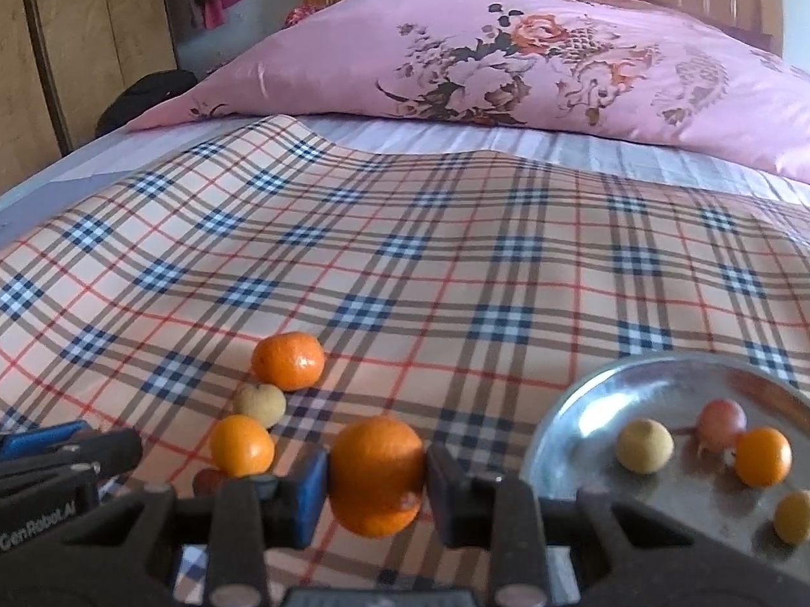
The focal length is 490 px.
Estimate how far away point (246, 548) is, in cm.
6.8
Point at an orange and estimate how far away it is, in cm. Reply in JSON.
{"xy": [377, 475], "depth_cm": 13.3}
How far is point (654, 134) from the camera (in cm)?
61.9
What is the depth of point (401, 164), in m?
0.589
